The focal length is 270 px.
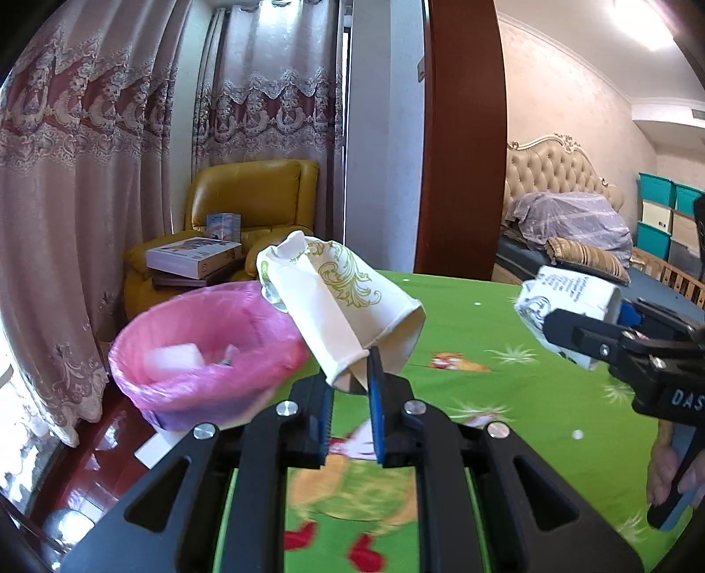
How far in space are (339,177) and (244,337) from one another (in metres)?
1.489

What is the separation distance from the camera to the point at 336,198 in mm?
1698

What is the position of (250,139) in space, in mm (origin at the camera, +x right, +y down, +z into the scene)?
(-718, -1049, 1589)

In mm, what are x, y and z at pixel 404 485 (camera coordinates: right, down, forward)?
(37, 140, 156)

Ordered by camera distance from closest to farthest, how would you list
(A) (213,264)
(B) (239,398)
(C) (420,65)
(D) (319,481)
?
(D) (319,481)
(B) (239,398)
(C) (420,65)
(A) (213,264)

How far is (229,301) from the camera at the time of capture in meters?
0.385

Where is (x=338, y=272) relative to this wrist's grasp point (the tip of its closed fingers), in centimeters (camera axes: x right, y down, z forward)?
(-0.7, -4.4, 0.9)

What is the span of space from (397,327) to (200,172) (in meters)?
1.913

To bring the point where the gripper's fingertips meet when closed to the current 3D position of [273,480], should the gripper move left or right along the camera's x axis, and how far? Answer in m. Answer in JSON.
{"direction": "left", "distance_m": 0.018}

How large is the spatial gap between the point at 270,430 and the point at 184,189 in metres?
1.935

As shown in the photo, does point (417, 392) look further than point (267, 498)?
Yes

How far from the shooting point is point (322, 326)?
105mm

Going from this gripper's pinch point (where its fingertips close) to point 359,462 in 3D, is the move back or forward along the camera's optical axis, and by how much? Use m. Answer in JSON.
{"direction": "forward", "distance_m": 0.046}

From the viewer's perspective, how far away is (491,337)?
1.097 ft

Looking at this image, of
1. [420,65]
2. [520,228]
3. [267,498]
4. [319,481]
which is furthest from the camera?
[520,228]

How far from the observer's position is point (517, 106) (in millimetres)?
1572

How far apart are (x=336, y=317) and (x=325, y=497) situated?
0.455ft

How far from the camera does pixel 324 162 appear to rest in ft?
5.328

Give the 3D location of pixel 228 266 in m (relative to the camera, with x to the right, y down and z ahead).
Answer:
(-0.554, -0.105, 1.119)

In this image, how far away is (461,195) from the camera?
74.6 centimetres

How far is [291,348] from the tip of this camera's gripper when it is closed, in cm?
14.6

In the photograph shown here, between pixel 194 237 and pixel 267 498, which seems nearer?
pixel 267 498

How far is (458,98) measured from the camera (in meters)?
0.626

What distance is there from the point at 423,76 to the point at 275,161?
1.076m

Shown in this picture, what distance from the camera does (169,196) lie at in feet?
4.185

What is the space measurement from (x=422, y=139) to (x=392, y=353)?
2.675 ft

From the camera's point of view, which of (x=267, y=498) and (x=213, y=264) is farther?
(x=213, y=264)
